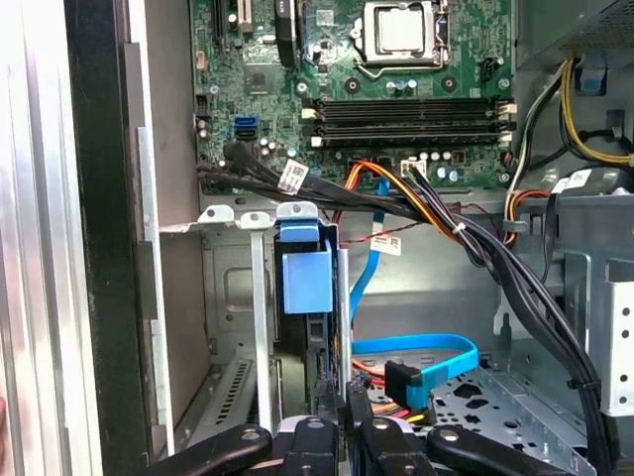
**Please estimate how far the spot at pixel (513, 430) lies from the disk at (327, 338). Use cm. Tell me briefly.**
The spot at pixel (513, 430) and the disk at (327, 338) are 14.4 centimeters apart.

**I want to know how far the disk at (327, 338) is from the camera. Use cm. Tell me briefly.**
The disk at (327, 338) is at a depth of 17.8 centimeters.

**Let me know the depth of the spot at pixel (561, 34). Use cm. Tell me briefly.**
The spot at pixel (561, 34) has a depth from the camera of 25.6 centimeters.

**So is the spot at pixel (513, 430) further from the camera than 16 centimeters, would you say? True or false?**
true

